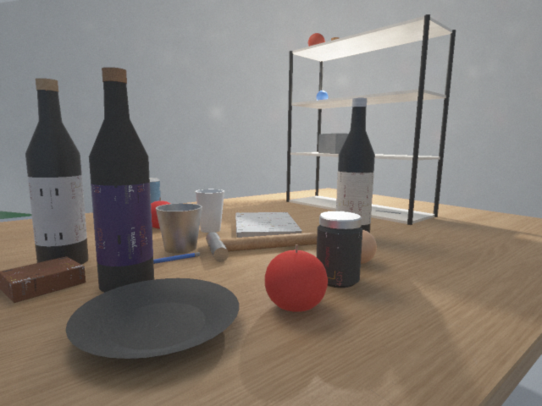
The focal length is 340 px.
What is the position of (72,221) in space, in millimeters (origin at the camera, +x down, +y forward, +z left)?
(30, 559, 324)

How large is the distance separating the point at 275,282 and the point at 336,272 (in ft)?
0.409

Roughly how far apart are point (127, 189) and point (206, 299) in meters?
0.177

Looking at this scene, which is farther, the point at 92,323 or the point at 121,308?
the point at 121,308

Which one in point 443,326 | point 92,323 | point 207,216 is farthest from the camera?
point 207,216

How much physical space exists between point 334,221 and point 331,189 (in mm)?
1119

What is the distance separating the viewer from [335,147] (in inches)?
43.07

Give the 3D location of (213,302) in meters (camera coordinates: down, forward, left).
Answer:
(0.123, 0.425, 0.071)

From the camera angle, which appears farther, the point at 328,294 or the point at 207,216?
the point at 207,216

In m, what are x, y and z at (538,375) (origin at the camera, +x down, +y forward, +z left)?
(0.709, 1.403, -1.094)

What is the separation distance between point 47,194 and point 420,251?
669 mm

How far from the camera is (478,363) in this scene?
0.331m

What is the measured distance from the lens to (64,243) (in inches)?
21.84

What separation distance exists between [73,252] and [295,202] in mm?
771

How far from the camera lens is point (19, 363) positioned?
0.322 meters

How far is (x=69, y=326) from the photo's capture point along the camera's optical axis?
34.6 cm

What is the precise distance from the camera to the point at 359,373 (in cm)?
31.4

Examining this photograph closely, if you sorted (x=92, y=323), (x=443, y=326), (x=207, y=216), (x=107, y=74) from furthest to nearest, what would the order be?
(x=207, y=216)
(x=107, y=74)
(x=443, y=326)
(x=92, y=323)

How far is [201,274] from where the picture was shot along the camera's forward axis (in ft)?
1.787

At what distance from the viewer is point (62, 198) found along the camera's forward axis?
0.543 meters

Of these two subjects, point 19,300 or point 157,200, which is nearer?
point 19,300

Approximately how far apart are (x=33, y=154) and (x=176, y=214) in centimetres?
23.5

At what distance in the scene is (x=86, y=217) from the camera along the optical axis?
938 millimetres
